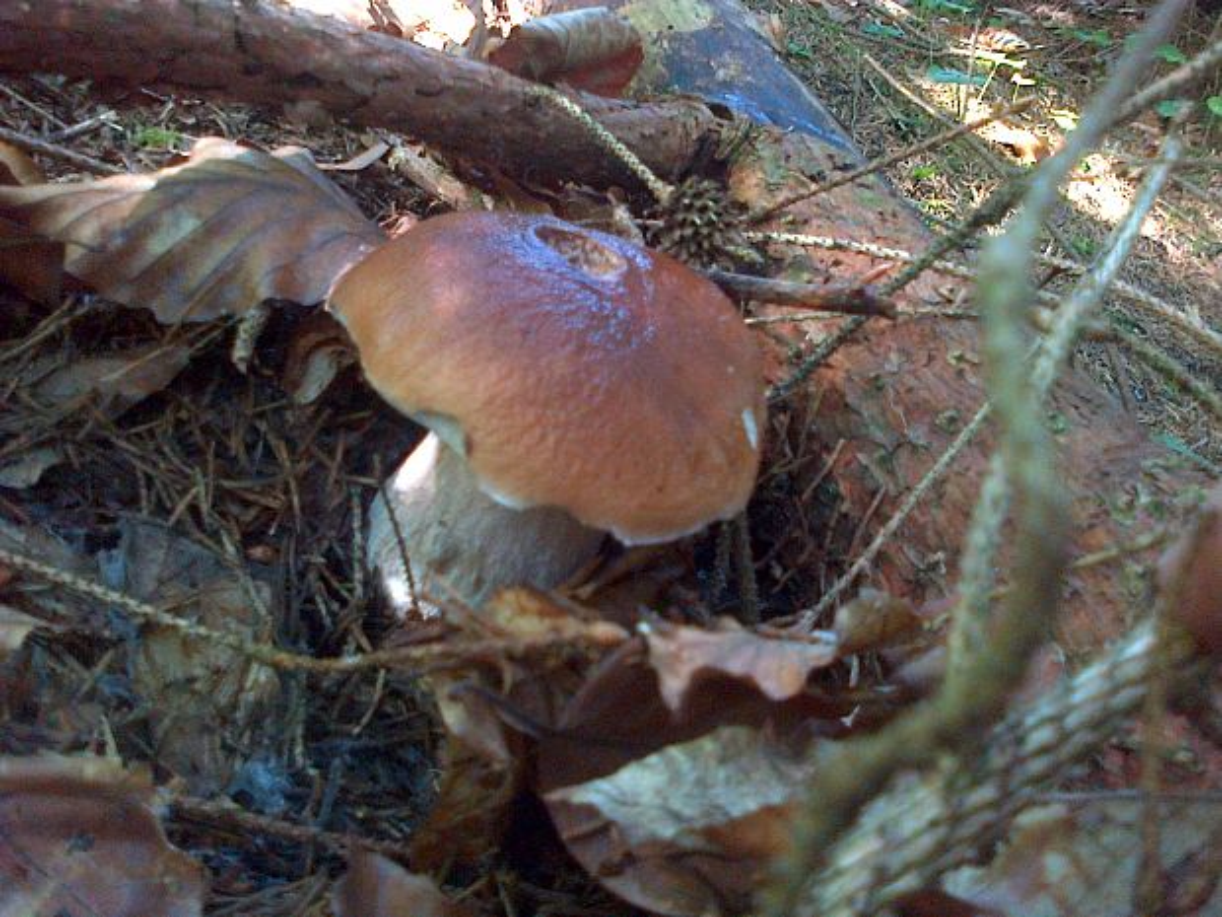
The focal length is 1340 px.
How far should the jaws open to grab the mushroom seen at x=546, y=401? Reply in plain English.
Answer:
My estimate is 8.7cm.
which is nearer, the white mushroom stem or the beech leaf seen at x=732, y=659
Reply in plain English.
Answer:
It's the beech leaf.
